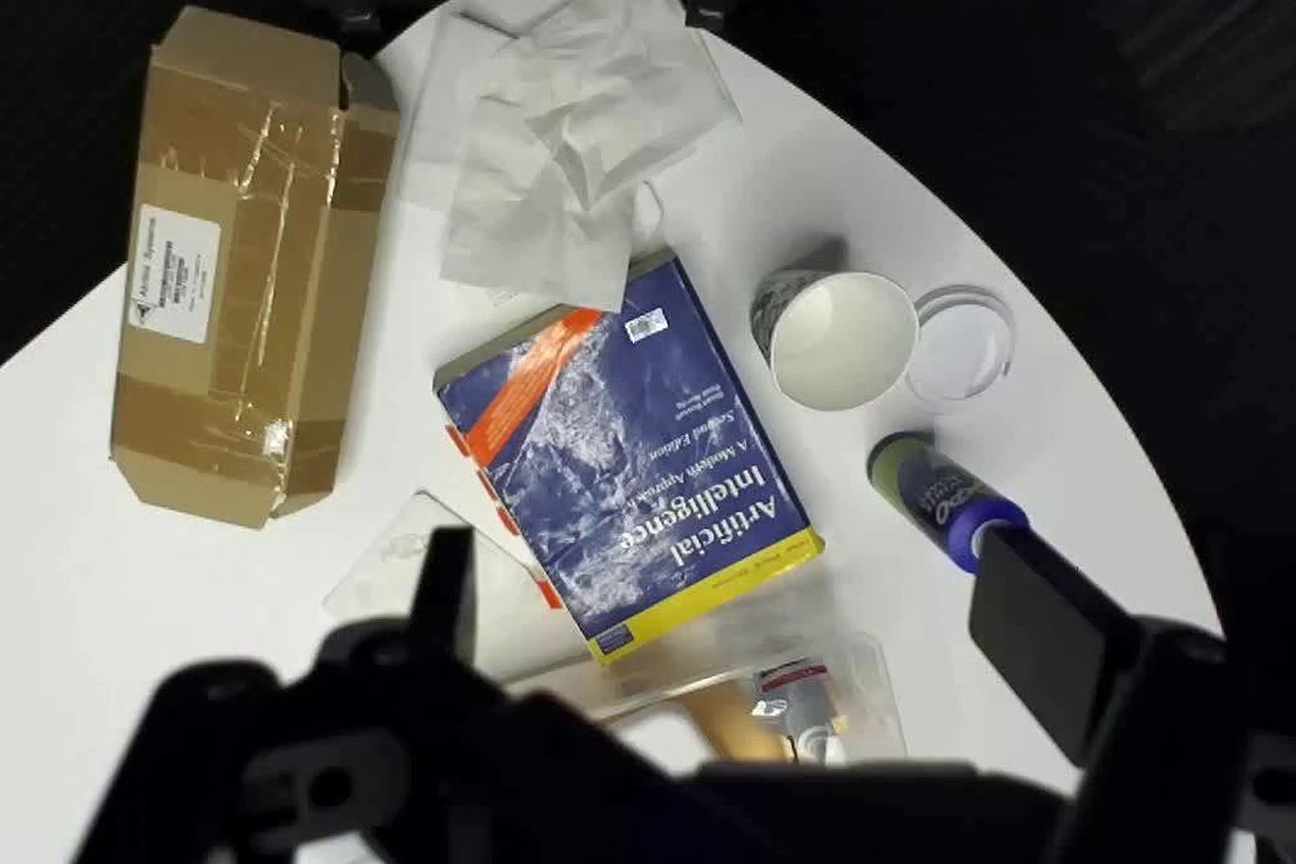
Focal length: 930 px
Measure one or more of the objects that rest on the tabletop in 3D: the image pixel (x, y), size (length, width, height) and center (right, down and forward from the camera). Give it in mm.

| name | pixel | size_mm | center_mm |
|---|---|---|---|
| brown cardboard box | [265, 153] | [306, 143, 65] | [-253, -94, 574] |
| white paper cup | [830, 341] | [99, 87, 93] | [112, -65, 633] |
| blue textbook | [627, 449] | [244, 184, 48] | [-15, 20, 662] |

